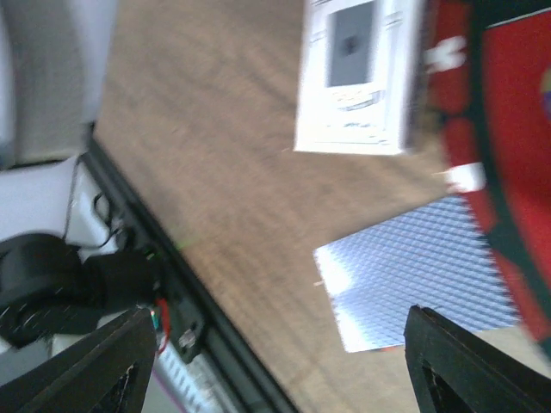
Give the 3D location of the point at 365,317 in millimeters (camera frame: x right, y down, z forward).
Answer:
(54, 65, 196)

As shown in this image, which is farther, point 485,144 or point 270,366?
point 270,366

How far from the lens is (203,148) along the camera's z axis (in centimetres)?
30.3

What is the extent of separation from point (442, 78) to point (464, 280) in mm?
98

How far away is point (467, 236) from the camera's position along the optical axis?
0.516 feet

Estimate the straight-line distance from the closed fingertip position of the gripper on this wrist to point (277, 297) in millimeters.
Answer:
158

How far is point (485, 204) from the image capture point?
0.152 metres

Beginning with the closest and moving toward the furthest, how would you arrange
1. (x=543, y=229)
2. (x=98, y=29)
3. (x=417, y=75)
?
1. (x=543, y=229)
2. (x=417, y=75)
3. (x=98, y=29)

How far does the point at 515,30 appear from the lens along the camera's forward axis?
0.141m

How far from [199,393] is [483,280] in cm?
28.4

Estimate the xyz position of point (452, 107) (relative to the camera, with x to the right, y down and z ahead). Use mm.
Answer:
(85, -47, 159)

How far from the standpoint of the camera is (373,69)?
16.7 cm

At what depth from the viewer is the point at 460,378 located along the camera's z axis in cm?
6.8

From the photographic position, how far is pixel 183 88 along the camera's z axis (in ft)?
1.049

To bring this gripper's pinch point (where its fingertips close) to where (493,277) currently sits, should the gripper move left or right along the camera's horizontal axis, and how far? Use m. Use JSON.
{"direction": "right", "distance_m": 0.098}

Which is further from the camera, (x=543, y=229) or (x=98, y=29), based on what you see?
(x=98, y=29)

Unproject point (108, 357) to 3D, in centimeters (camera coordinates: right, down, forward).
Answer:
(-3.5, 3.2, 7.1)

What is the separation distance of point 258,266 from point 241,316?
2.00 inches

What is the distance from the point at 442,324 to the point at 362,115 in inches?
4.76

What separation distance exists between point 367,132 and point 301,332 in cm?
14.4

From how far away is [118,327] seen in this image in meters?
0.077

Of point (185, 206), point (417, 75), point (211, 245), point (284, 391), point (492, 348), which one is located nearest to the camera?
point (492, 348)

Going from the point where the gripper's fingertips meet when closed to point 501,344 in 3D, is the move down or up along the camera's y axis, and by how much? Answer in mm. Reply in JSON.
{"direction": "down", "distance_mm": 29}

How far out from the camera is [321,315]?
0.222 metres

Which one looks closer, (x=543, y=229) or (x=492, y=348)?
(x=492, y=348)

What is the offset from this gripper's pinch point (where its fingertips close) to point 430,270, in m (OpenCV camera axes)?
(0.078, -0.002, 0.074)

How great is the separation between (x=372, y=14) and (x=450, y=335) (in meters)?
0.156
